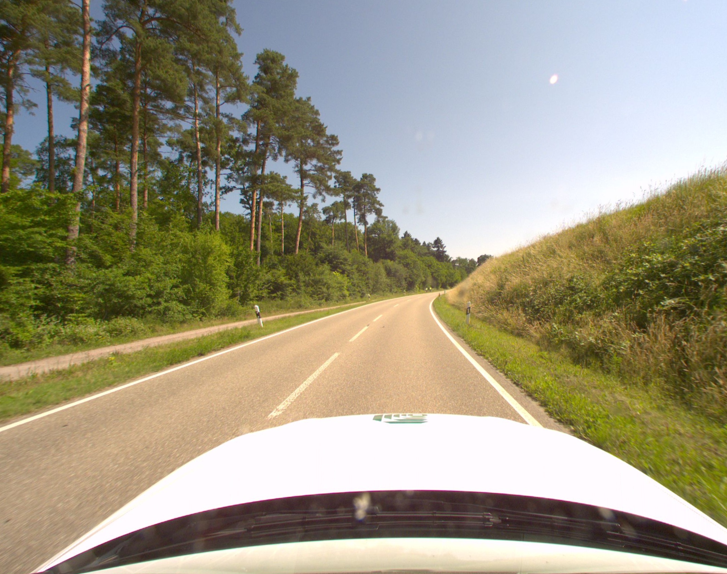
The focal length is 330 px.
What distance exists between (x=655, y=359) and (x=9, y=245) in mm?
19911

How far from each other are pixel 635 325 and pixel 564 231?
11887 millimetres

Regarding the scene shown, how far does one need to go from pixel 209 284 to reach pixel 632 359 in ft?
73.4

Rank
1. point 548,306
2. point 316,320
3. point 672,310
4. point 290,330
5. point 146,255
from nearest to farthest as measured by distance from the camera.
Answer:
point 672,310
point 548,306
point 290,330
point 316,320
point 146,255

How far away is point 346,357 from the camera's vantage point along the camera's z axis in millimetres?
7692

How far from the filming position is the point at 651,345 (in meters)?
5.15

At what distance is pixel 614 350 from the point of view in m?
5.44

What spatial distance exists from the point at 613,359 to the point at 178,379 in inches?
303

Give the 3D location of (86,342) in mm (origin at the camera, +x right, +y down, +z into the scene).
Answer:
(-10353, 2056, 13737)

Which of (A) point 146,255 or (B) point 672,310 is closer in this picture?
(B) point 672,310

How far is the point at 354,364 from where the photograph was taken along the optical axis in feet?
22.4

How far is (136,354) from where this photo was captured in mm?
10363

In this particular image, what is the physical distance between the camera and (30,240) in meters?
13.4

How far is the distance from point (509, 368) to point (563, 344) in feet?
8.53

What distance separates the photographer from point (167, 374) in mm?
6725

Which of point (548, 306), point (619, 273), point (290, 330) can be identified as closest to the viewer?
point (619, 273)

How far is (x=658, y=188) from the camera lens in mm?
10948

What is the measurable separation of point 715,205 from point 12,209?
2311cm

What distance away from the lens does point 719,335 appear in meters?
4.32

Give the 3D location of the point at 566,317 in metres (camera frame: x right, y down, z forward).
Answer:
(5.56, 0.83, 8.60)

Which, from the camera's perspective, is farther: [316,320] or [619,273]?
[316,320]

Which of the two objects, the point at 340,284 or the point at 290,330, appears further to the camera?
the point at 340,284

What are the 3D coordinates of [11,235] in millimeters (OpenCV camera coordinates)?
(-14468, -2124, 15443)
